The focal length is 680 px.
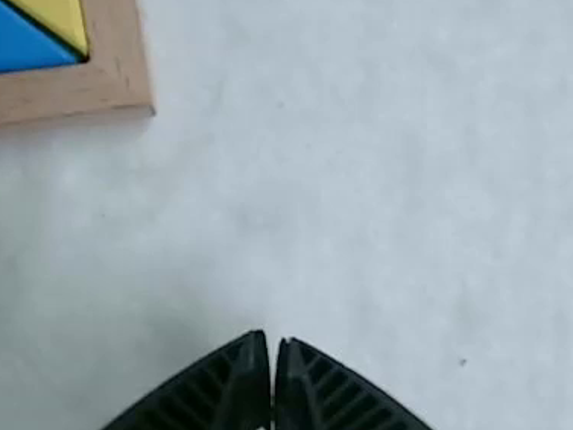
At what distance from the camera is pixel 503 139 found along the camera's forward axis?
0.428 feet

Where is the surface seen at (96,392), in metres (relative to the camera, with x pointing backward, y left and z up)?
(-0.124, 0.034, -0.032)

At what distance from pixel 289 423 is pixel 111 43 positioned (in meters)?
0.073

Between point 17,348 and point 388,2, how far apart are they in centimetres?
9.4

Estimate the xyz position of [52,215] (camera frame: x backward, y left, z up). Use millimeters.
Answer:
(-128, 43, 0)

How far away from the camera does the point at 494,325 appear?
12.6 cm

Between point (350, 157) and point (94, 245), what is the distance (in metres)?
0.050

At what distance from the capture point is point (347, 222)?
0.128 metres

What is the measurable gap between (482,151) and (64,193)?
7.8 cm

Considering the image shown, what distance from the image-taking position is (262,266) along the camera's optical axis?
12.7 centimetres

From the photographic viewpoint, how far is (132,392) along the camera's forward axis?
0.125 meters

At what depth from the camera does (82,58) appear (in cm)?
12.7

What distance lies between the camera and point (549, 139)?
131mm

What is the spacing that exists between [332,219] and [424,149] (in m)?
0.022

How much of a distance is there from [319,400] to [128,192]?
5.2cm

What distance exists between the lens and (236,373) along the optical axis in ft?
0.367

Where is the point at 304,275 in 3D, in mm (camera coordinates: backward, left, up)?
(-127, -3, -11)

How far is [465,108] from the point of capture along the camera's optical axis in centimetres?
13.1
